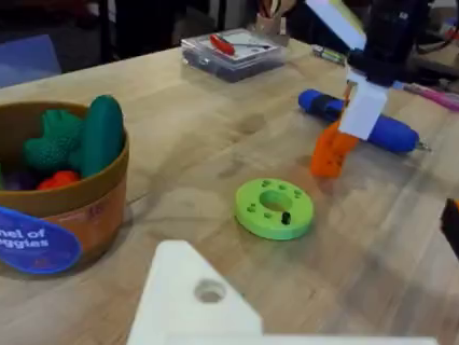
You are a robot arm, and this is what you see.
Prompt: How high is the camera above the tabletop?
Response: 0.279 meters.

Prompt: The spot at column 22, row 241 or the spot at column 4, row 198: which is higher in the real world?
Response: The spot at column 4, row 198.

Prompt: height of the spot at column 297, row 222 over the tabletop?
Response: 0.019 meters.

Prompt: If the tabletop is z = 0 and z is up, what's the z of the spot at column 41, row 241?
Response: 0.051 meters.

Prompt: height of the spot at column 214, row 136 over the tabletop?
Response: 0.000 meters.

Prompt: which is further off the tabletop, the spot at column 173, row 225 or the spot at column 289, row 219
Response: The spot at column 289, row 219.

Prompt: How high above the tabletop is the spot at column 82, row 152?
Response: 0.088 meters.

